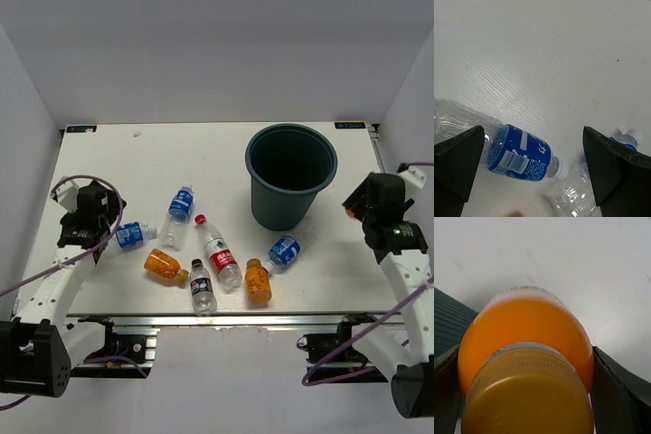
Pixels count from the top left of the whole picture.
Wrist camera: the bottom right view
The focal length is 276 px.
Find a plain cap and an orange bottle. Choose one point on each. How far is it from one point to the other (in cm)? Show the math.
Plain cap: at (526, 431), depth ≈ 8.0 cm
Orange bottle: at (526, 326), depth ≈ 10.9 cm
Difference across the image ≈ 3.0 cm
Depth difference = 10.9 - 8.0 = 2.9 cm
Distance = sqrt(difference across the image^2 + depth difference^2) = sqrt(3.0^2 + 2.9^2) = 4.2 cm
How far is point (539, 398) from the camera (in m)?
0.079
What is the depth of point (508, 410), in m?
0.079
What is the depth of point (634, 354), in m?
0.355
